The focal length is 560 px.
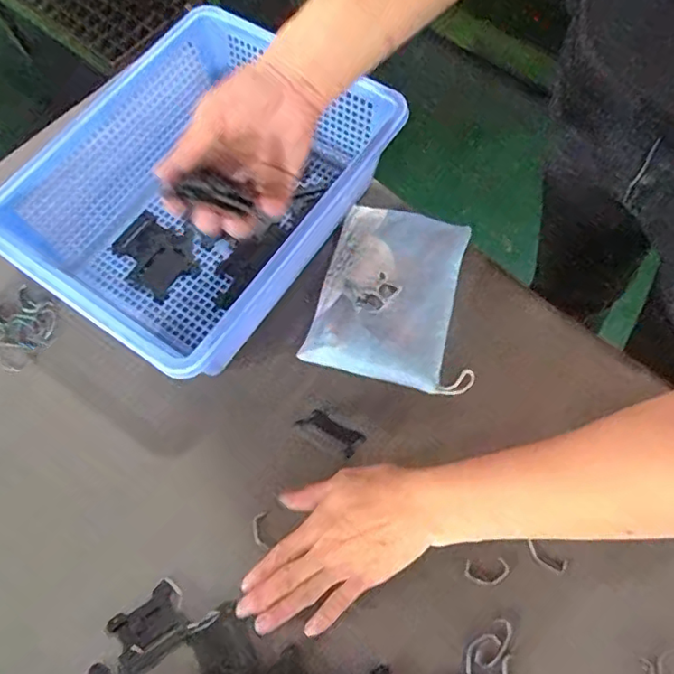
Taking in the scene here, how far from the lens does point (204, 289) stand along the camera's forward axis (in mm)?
528

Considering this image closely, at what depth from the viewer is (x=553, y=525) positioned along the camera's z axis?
0.308 metres

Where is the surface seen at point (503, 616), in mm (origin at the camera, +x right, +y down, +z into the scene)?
(122, 205, 412)

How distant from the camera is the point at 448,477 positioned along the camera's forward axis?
355 mm

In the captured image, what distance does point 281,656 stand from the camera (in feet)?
1.326

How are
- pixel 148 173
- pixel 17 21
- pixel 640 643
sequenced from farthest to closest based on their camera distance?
pixel 17 21
pixel 148 173
pixel 640 643

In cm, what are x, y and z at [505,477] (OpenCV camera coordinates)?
(9.8, 8.2, 32.6)

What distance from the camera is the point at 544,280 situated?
2.524ft

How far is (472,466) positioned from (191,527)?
0.240 m

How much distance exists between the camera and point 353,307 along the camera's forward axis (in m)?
0.482

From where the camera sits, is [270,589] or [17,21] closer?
[270,589]

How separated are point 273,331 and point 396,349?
115 mm

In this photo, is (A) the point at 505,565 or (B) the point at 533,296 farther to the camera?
(B) the point at 533,296

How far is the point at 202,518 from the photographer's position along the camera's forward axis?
1.491 feet

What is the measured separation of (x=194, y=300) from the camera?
52.4cm

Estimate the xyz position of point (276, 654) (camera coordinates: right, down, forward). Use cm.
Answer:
(-4.3, 23.0, 40.5)

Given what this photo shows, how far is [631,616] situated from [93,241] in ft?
1.834

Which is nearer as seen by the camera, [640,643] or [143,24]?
[640,643]

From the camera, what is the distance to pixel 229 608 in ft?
1.372

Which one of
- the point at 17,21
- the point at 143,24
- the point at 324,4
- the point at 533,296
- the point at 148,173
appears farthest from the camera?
the point at 17,21

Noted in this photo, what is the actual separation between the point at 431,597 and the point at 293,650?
4.25 inches

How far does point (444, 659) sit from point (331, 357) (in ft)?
0.791

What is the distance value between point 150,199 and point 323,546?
38.2 centimetres
